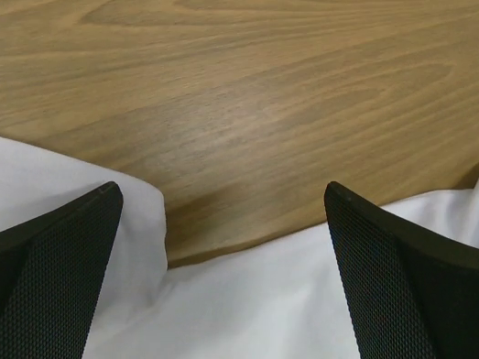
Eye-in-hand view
Q: Where does the white cloth near column 268, row 299 sit laterally compared with the fingertips?
A: Estimate: 24 millimeters right.
